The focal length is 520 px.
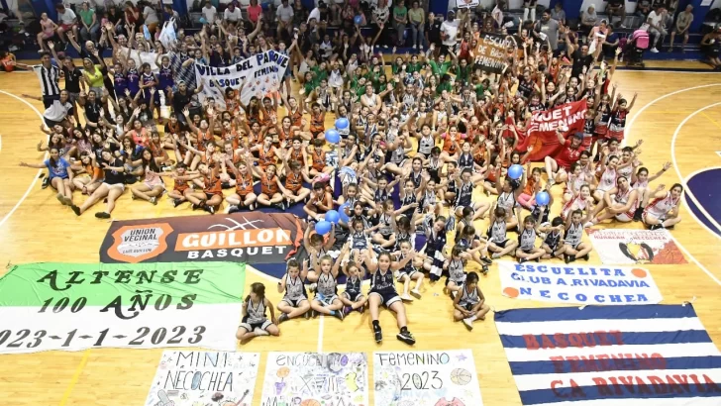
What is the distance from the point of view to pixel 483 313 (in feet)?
24.7

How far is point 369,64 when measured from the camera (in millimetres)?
13906

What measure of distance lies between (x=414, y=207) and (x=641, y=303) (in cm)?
385

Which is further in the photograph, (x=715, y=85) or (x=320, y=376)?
(x=715, y=85)

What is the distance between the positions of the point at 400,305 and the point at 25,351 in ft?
17.0

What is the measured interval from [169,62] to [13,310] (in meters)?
7.19

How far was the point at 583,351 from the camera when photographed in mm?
7039

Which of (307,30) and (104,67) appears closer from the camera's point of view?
(104,67)

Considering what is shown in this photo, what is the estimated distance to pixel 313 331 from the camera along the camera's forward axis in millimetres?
7438

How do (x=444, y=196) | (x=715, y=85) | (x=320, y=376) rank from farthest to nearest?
1. (x=715, y=85)
2. (x=444, y=196)
3. (x=320, y=376)

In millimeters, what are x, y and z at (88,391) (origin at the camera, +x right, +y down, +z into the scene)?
(-3469, 2408, 6609)

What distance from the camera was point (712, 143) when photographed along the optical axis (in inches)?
496

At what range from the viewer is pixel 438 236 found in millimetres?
8180

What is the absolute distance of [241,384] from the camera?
6.63m

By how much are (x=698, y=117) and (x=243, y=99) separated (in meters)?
12.0

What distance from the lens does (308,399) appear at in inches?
252

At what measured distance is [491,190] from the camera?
10.4 metres

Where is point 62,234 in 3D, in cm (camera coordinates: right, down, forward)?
(-536, 56, 932)

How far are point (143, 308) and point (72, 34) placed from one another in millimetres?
12620

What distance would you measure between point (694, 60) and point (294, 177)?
15.5 meters

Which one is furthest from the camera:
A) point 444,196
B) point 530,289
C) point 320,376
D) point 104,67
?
point 104,67

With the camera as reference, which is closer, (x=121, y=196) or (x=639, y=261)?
(x=639, y=261)

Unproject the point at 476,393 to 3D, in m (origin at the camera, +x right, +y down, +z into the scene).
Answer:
(1.46, 2.40, 6.52)
